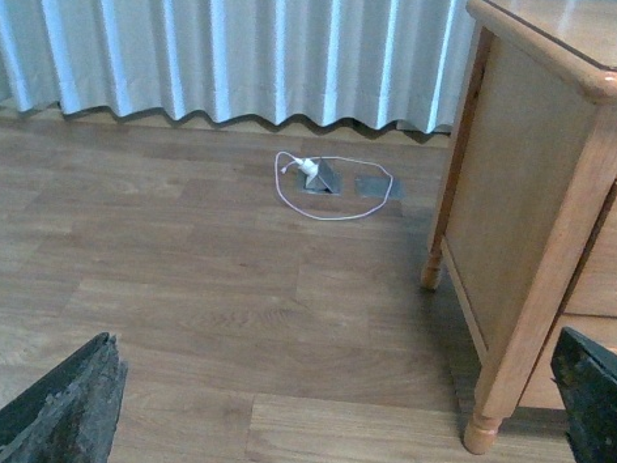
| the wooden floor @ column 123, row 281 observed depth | 1.00 meters. |
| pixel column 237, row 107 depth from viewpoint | 1.69 meters. |
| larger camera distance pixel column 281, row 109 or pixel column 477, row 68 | Pixel column 281, row 109. |
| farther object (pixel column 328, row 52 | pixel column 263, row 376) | Pixel column 328, row 52. |
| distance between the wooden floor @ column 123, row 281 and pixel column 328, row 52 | 0.93 meters. |
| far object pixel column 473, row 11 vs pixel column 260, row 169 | Pixel column 260, row 169. |
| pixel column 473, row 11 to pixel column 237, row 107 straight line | 1.05 meters. |
